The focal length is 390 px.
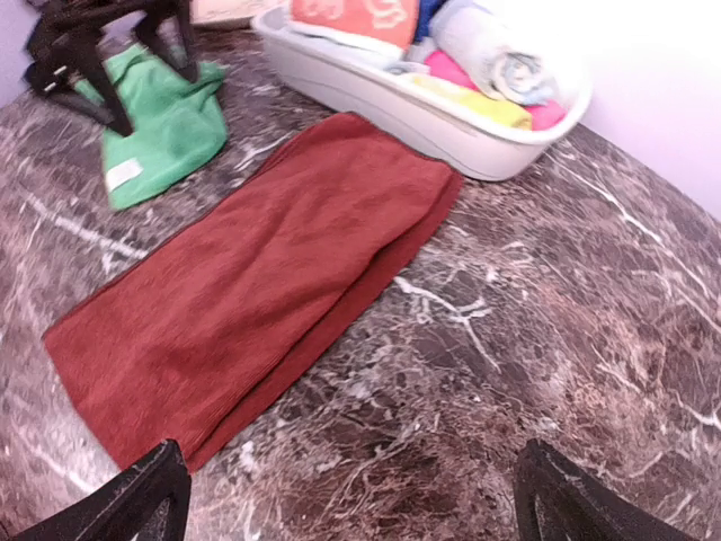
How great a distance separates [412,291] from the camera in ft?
0.899

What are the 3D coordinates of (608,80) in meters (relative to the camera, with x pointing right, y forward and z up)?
(0.344, 0.390, 0.253)

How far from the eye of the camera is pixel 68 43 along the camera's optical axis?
5.64 inches

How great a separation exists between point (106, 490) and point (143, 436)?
5.76 inches

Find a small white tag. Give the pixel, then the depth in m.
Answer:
[122, 174], 0.313 m

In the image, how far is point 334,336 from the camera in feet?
0.807

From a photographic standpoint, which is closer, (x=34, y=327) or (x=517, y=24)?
(x=34, y=327)

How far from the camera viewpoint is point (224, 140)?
33.8 cm

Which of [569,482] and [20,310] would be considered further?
[20,310]

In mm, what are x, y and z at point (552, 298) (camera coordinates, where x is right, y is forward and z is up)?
(162, 280, -21)

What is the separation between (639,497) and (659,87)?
472 millimetres

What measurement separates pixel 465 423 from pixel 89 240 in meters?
0.325

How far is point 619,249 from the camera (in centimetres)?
31.5

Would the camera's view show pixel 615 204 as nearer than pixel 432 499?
No

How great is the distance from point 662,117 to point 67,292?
692 millimetres

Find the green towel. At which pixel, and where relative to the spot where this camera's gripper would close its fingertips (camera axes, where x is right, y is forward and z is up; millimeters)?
[169,130], offset (-178, 242, 191)

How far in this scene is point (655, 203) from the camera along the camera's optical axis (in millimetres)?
364

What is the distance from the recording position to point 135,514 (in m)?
0.064

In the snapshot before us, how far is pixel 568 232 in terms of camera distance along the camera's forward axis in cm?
32.0
